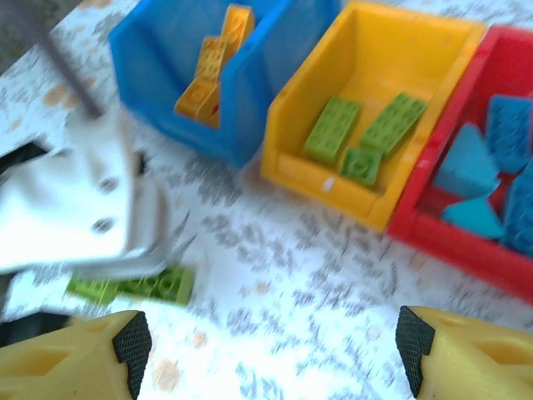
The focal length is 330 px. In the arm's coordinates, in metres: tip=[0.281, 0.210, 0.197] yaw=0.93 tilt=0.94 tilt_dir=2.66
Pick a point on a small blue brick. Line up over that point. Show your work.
Small blue brick: pixel (510, 112)
Going straight down, the gripper lands at: (321, 352)
Gap right in the image ~ 0.178 m
Gap up in the image ~ 0.178 m
Image right, in the arm's axes = (cos(yaw), sin(yaw)) = (cos(0.93), sin(0.93)) = (0.598, 0.802)
Image up, in the arm's axes = (-sin(yaw), cos(yaw)) = (-0.802, 0.598)
Move = gap right * image right + gap up * image up = 0.178 * (0.598, 0.802) + 0.178 * (-0.802, 0.598) = (-0.036, 0.249) m
Target = tip + move = (0.281, 0.210) + (-0.036, 0.249) = (0.245, 0.459) m
Length of the move = sqrt((-0.036)**2 + 0.249**2) = 0.252 m
Lined up already (within 0.02 m)? 0.252 >= 0.02, so no
